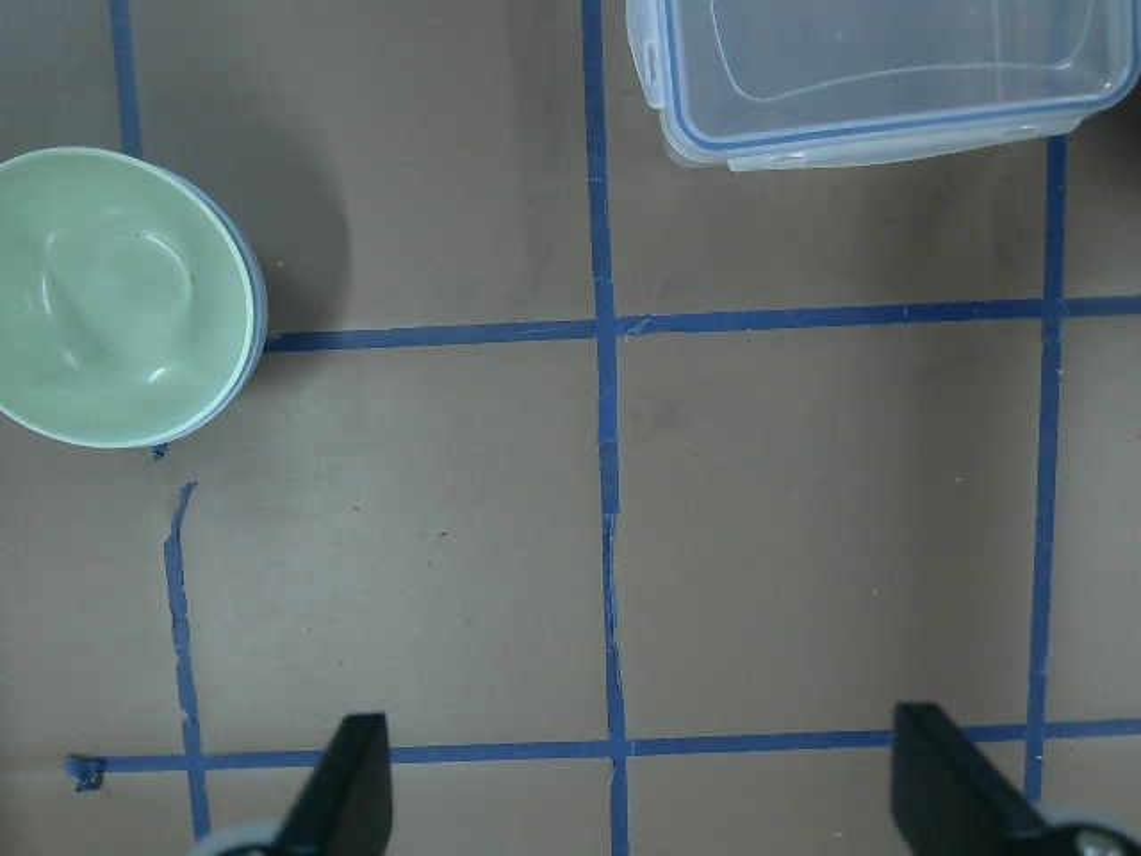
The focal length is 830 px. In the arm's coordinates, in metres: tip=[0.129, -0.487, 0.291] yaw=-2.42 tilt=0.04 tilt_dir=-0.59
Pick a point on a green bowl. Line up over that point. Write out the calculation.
Green bowl: at (132, 289)
Where the gripper would land: (604, 495)
Error right in the image ≈ -0.245 m
Error up in the image ≈ 0.116 m
Image right, in the arm's axes = (cos(yaw), sin(yaw)) = (cos(-2.42), sin(-2.42)) = (-0.751, -0.661)
Image up, in the arm's axes = (-sin(yaw), cos(yaw)) = (0.661, -0.751)
Move = error right × image right + error up × image up = -0.245 × (-0.751, -0.661) + 0.116 × (0.661, -0.751) = (0.261, 0.075) m
New position = tip + move = (0.129, -0.487) + (0.261, 0.075) = (0.390, -0.412) m
Length of the move = √(0.261² + 0.075²) = 0.272 m
Already lined up (within 0.02 m)? 0.272 ≥ 0.02, so no
